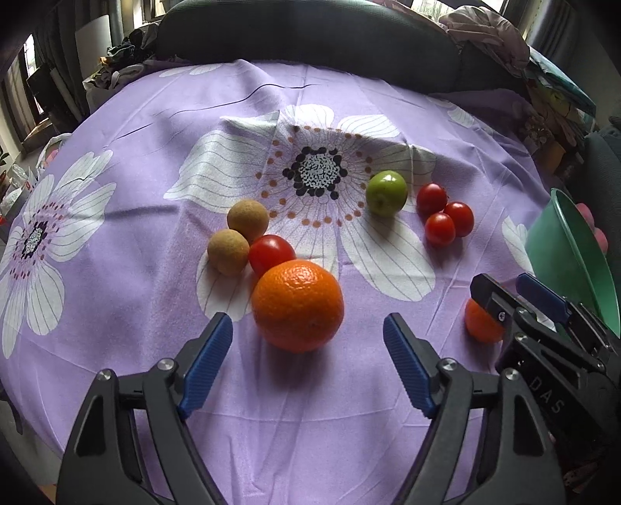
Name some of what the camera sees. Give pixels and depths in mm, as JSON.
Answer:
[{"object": "single red tomato", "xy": [271, 253], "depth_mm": 129}, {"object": "purple flowered cloth", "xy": [349, 97], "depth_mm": 281}]

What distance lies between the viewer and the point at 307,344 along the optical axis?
0.331 feet

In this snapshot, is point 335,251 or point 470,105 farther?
point 470,105

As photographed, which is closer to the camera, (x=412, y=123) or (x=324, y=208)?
(x=324, y=208)

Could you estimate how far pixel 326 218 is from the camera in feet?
0.572

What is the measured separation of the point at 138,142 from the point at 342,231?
9.51 inches

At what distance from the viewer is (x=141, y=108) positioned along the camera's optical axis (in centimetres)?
23.1

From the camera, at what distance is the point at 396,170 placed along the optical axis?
199 millimetres

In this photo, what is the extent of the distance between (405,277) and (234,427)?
0.145 meters

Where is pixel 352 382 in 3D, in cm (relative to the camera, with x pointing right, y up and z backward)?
(2.3, -7.1, -11.6)

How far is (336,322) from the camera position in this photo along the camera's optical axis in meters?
0.103

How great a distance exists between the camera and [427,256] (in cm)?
17.3

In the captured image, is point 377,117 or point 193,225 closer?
point 193,225

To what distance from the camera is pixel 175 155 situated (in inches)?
6.86

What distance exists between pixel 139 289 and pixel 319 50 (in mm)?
537

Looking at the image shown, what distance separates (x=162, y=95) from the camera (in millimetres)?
253

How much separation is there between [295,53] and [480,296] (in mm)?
540

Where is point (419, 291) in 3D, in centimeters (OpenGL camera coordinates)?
(7.7, -2.7, -15.6)
